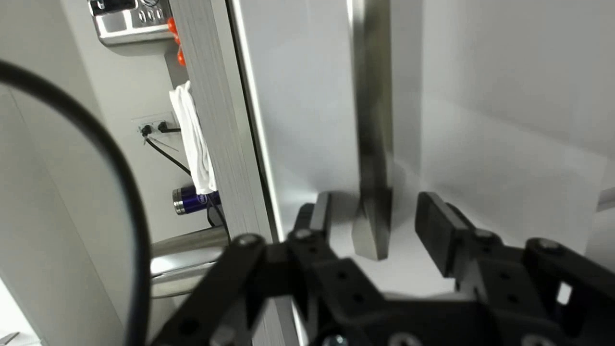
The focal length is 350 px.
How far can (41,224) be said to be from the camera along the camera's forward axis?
83.0 cm

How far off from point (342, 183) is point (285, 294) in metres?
0.058

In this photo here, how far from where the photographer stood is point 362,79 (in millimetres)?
141

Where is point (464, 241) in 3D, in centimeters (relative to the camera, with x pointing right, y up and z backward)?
(5.8, -2.5, -13.1)

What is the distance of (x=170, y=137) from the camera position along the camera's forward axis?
39.20 inches

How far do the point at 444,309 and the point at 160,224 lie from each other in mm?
1077

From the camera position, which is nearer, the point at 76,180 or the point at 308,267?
the point at 308,267

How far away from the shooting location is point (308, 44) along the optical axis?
5.35 inches

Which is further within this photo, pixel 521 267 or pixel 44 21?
pixel 44 21

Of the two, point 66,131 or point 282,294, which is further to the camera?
point 66,131

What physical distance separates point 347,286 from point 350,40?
0.091m

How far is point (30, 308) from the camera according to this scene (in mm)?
735

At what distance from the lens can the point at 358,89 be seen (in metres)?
0.142

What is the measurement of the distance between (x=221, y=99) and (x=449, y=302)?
330mm

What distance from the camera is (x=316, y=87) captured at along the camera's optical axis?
0.142 meters

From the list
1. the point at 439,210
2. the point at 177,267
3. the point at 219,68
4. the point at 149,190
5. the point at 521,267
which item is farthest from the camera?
the point at 149,190

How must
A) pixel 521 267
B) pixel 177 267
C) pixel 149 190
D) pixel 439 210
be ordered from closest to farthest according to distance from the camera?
pixel 521 267, pixel 439 210, pixel 177 267, pixel 149 190

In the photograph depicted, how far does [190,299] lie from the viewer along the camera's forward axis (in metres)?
0.092

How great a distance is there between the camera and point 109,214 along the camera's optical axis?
3.277ft

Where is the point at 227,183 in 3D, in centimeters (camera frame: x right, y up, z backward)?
(-9.4, -1.1, -40.9)

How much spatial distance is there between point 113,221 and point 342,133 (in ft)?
3.418

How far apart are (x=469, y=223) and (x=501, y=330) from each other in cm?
6.8

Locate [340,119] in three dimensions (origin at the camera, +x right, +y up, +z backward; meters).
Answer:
(0.014, 0.022, -0.147)
